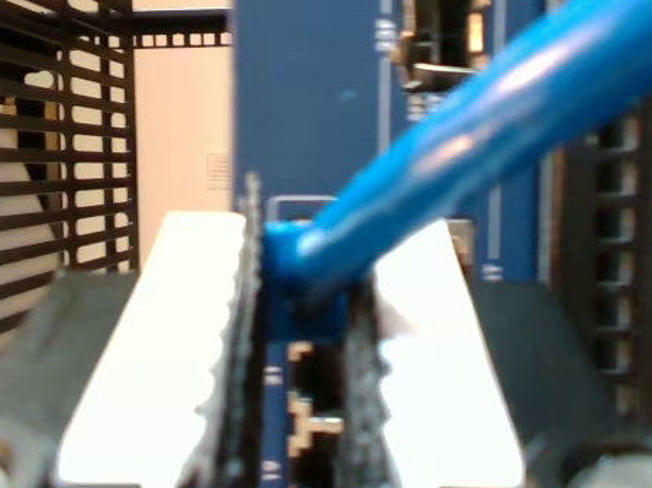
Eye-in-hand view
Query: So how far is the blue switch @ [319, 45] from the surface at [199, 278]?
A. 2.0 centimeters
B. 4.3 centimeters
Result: B
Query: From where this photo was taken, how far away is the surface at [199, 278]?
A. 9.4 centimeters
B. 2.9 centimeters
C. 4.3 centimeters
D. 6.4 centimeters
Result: A
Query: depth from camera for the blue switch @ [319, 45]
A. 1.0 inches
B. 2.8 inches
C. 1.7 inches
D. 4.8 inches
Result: D
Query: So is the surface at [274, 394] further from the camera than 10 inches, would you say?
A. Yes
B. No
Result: B
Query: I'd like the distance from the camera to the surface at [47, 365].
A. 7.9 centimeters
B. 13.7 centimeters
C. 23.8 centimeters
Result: A
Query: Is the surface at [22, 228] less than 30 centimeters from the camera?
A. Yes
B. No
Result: B
